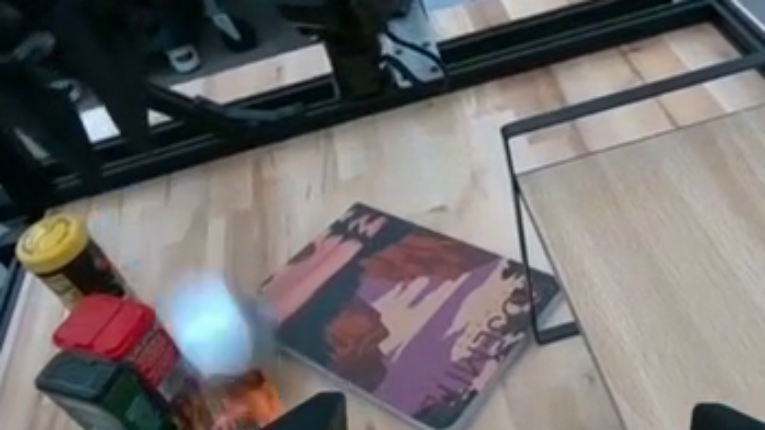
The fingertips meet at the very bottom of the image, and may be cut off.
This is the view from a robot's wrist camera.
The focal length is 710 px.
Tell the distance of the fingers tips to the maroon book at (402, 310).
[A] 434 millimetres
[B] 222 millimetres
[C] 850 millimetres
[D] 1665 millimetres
[A] 434 millimetres
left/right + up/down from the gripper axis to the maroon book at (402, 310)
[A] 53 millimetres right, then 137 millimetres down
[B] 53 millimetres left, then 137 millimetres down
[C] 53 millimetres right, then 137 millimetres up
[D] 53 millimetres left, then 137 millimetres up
[B] 53 millimetres left, then 137 millimetres down
